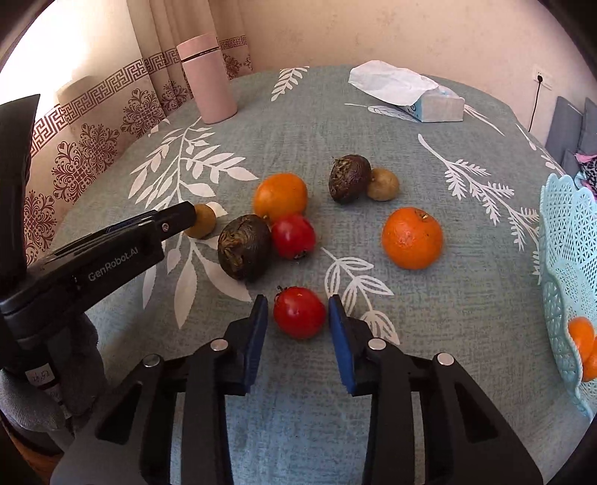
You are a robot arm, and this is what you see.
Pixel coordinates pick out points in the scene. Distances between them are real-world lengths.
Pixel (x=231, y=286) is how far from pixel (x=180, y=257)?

0.056 m

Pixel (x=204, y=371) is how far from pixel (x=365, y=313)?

0.092 m

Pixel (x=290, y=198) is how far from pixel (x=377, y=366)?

0.117 m

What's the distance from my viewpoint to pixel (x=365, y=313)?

0.123 m

